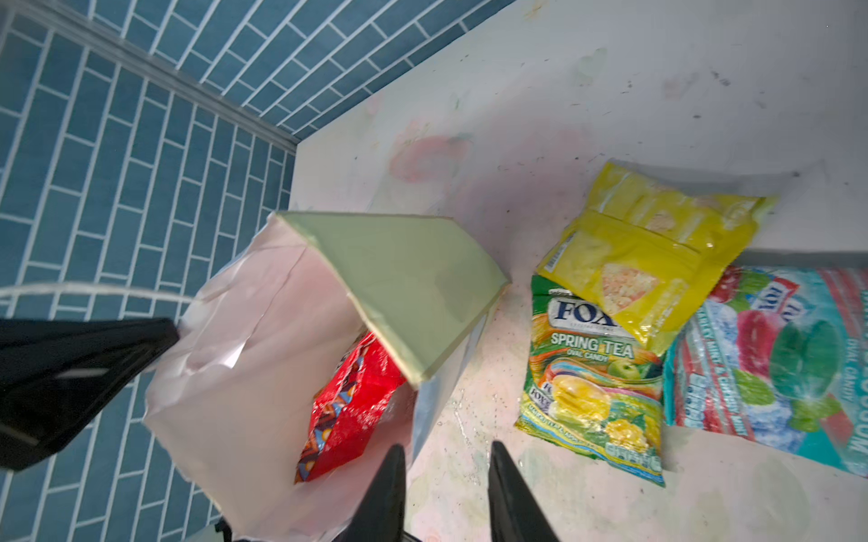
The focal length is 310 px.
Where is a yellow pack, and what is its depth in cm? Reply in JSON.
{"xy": [648, 244], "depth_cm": 25.7}
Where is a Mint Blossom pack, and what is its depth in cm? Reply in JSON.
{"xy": [774, 366], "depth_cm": 21.1}
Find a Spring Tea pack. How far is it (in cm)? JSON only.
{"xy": [597, 375], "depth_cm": 27.7}
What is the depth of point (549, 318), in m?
0.327
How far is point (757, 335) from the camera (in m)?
0.217
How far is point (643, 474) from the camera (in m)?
0.257
